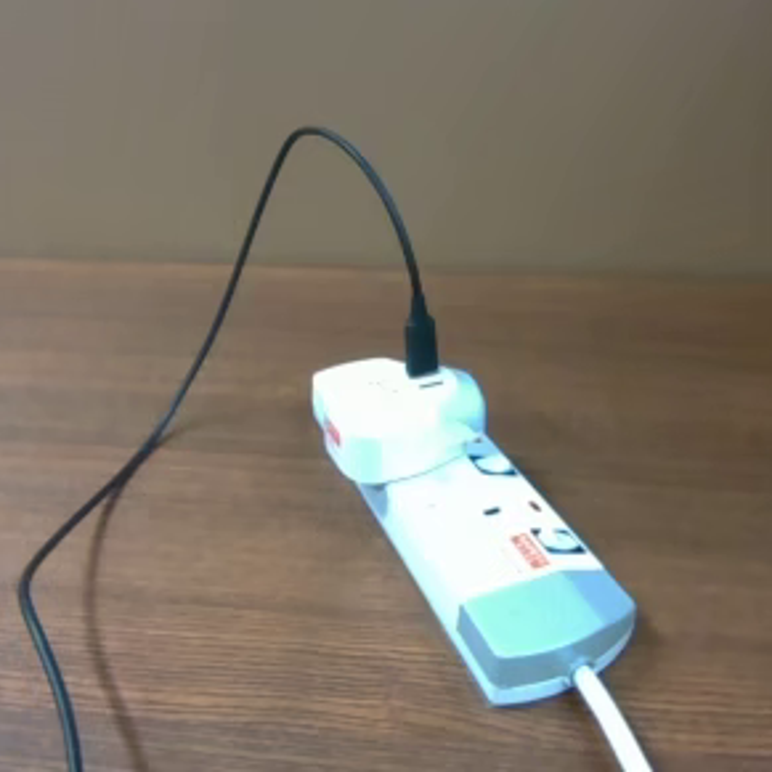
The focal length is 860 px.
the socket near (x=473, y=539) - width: 0.067 m
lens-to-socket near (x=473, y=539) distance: 0.344 m
